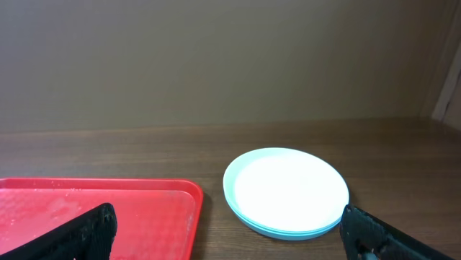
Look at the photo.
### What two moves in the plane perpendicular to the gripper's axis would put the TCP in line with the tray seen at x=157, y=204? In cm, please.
11.2 centimetres to the left, 18.6 centimetres down.

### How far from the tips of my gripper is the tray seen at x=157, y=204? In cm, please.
30.1 centimetres.

